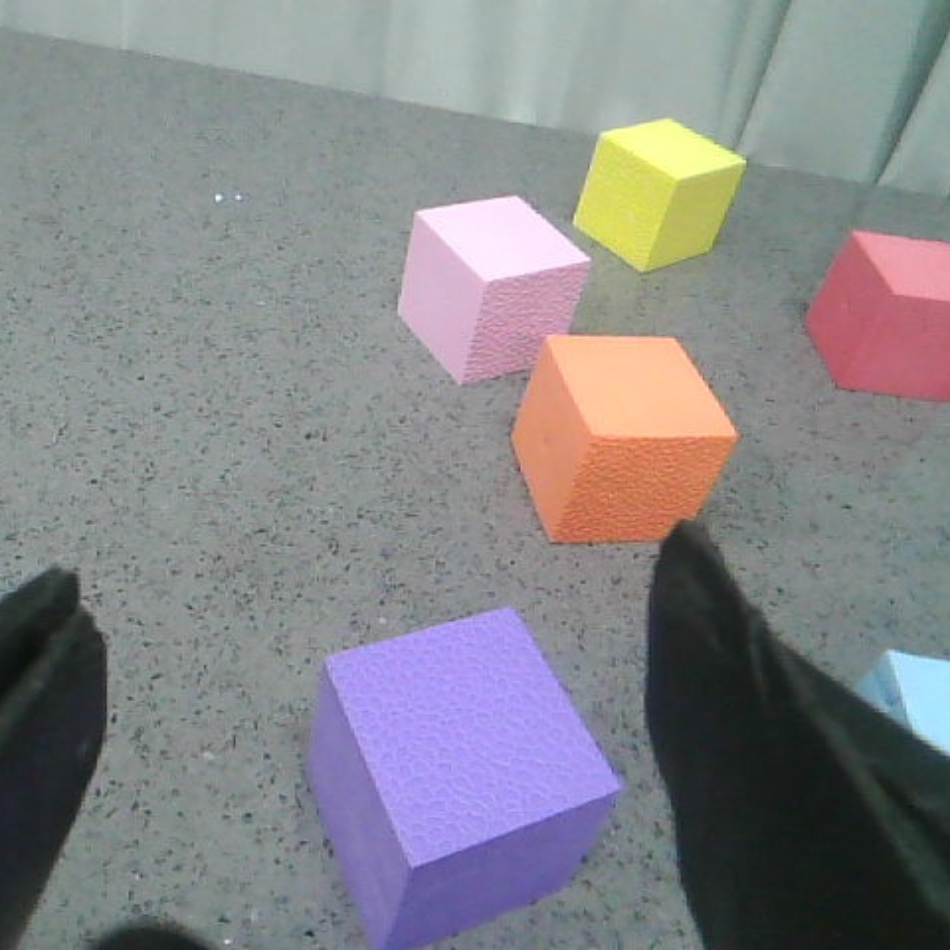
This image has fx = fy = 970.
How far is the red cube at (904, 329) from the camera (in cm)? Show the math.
Real size ≈ 8.1 cm
Endpoints: (895, 395), (918, 240)
Size in the image = √((918 - 895)² + (395 - 240)²) = 157 px
Depth = focal length · real size / size in the image = 970 · 8.1 / 157 = 50.0 cm
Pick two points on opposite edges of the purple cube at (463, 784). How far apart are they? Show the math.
Real size ≈ 8.1 cm
Endpoints: (404, 635), (513, 907)
Size in the image = √((513 - 404)² + (907 - 635)²) = 293 px
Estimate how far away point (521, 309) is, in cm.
44.2
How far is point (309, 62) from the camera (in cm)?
69.1
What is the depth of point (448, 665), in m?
0.267
